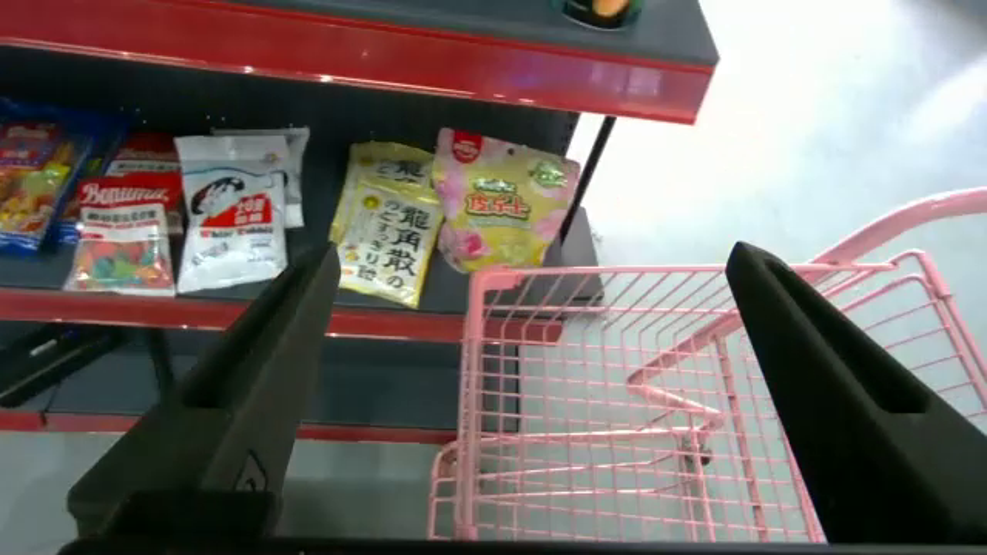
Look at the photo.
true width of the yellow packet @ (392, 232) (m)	0.12
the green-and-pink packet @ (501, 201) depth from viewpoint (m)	0.62
